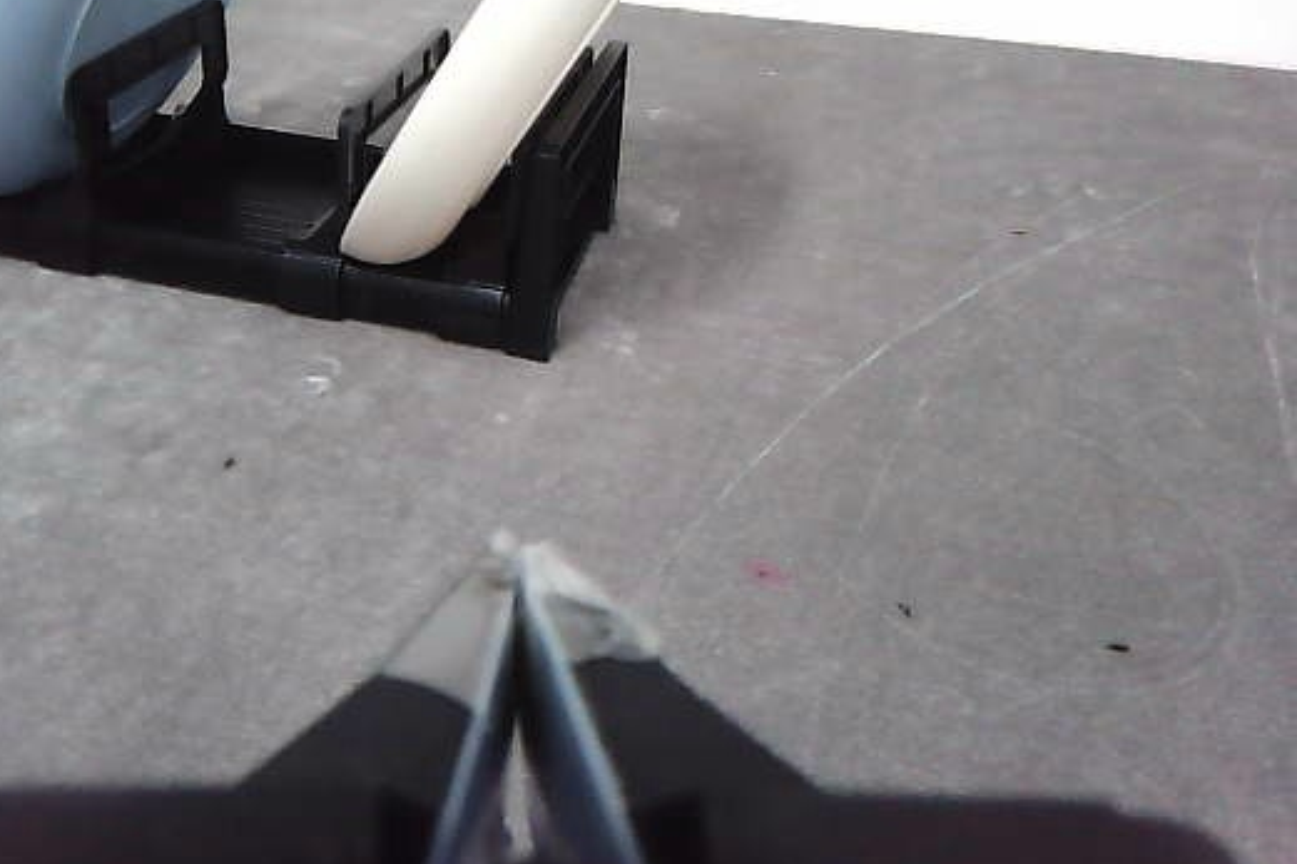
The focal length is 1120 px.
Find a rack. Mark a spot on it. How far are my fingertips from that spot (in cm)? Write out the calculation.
Where the fingertips would meet: at (519, 572), depth ~ 13.4 cm
Rack: at (210, 202), depth ~ 47.0 cm
Ahead = object depth - fingertip depth = 47.0 - 13.4 = 33.6 cm
Right of the fingertips ~ -12.9 cm
Down from the fingertips ~ -9.0 cm
Distance = sqrt(ahead**2 + right**2 + down**2) = sqrt(33.6**2 + (-12.9)**2 + (-9.0)**2) = 37.1 cm
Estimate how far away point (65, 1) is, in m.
0.355
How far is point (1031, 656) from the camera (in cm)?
28.2
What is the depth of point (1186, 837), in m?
0.057
